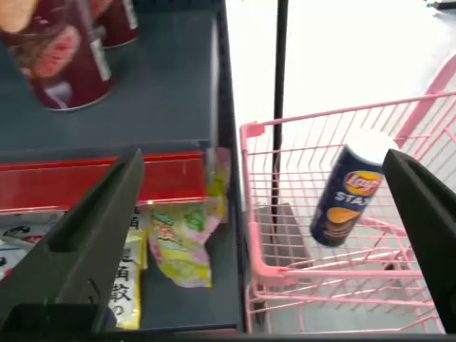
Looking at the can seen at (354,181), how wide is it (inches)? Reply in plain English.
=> The can seen at (354,181) measures 2.3 in across.
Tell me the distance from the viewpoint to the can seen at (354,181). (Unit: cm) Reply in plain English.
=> Seen from the camera, the can seen at (354,181) lies at a depth of 39.8 cm.
